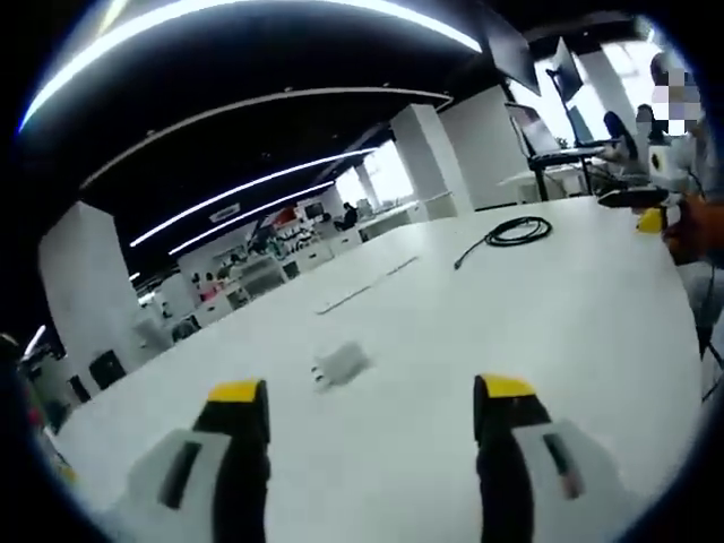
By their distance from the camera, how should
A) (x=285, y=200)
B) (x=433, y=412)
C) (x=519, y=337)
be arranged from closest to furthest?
(x=433, y=412) < (x=519, y=337) < (x=285, y=200)

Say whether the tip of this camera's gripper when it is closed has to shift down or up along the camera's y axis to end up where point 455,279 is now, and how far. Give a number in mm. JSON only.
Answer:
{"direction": "up", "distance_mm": 35}

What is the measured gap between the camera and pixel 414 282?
455 millimetres

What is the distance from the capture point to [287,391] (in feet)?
0.853

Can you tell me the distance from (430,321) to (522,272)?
16.5 centimetres

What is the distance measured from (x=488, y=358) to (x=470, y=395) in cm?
4.6

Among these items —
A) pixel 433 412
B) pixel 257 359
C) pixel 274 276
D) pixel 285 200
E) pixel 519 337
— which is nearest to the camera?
pixel 433 412

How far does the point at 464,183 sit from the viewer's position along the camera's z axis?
175.67 inches

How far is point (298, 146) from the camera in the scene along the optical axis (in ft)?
13.717

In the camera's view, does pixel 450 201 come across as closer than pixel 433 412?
No

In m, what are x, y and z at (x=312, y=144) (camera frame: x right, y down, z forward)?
(-1.129, -2.651, 4.391)

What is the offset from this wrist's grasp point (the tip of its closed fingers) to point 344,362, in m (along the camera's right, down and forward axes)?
(-0.023, 0.054, 0.132)

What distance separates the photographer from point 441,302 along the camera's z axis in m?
0.334

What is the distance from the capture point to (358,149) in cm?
544.6

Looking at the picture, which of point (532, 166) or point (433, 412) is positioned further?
point (532, 166)

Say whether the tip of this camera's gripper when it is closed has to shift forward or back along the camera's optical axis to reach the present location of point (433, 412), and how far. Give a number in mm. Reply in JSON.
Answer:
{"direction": "forward", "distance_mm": 38}

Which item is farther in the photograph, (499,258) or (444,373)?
(499,258)

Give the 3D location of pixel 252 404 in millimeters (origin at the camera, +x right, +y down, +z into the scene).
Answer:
(-45, 52, 75)

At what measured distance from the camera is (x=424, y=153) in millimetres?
4257

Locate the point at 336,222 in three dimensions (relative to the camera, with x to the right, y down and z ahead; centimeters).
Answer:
(-47.6, -76.7, 368.4)

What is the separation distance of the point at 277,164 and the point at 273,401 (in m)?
5.236

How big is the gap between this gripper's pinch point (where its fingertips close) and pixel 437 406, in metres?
0.096

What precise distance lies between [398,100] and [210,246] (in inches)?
216.16

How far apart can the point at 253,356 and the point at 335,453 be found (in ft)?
1.014

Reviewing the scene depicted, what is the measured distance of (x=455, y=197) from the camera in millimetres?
4338

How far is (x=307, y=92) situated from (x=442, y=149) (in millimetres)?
2980

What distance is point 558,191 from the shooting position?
1380 millimetres
